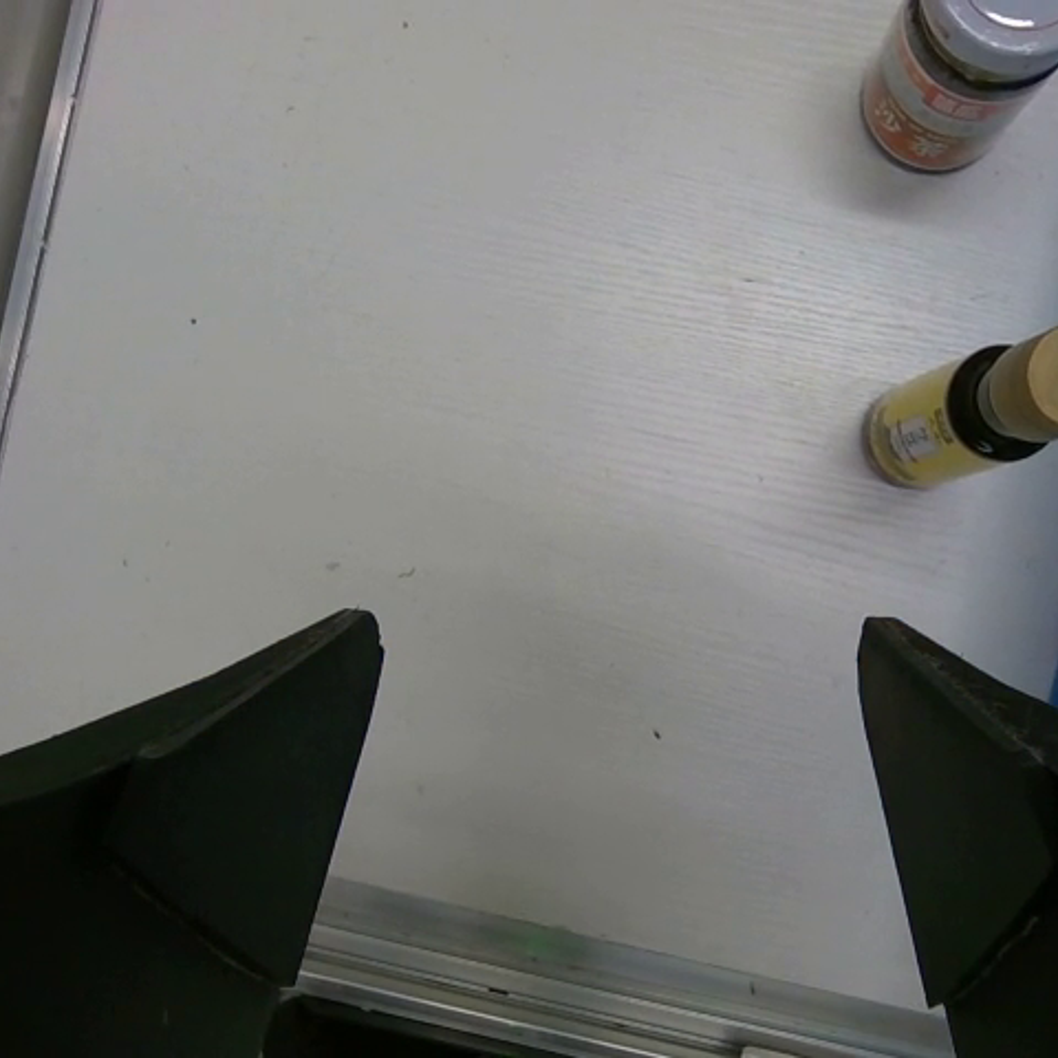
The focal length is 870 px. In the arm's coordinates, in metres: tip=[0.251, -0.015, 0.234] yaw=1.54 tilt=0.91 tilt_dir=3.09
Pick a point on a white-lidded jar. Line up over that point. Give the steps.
White-lidded jar: pixel (957, 67)
Spot straight below the gripper: (623, 590)
Gap right in the image ~ 0.115 m
Gap up in the image ~ 0.183 m
Image right, in the arm's axes = (cos(yaw), sin(yaw)) = (cos(1.54), sin(1.54)) = (0.031, 1.000)
Image up, in the arm's axes = (-sin(yaw), cos(yaw)) = (-1.000, 0.031)
Move = gap right * image right + gap up * image up = 0.115 * (0.031, 1.000) + 0.183 * (-1.000, 0.031) = (-0.179, 0.121) m
Target = tip + move = (0.251, -0.015) + (-0.179, 0.121) = (0.072, 0.106) m
Distance to move = sqrt((-0.179)**2 + 0.121**2) = 0.216 m
Lined up to begin with (within 0.02 m)? 0.216 >= 0.02, so no
